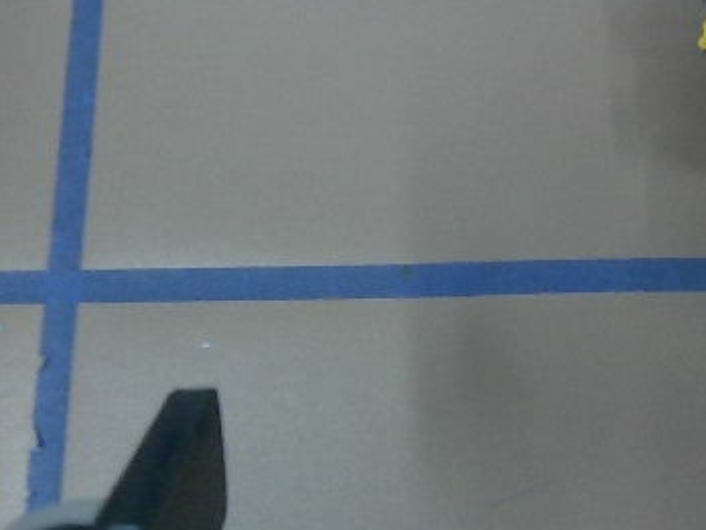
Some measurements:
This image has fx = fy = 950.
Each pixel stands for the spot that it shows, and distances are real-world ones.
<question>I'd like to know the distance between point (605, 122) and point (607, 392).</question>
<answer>approximately 8 cm</answer>
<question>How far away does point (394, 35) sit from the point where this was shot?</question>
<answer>approximately 29 cm</answer>
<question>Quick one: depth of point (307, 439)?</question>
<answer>approximately 28 cm</answer>
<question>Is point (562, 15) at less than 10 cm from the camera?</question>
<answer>no</answer>
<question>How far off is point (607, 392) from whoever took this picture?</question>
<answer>approximately 27 cm</answer>
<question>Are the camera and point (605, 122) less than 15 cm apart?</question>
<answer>no</answer>
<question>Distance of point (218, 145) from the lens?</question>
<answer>approximately 29 cm</answer>
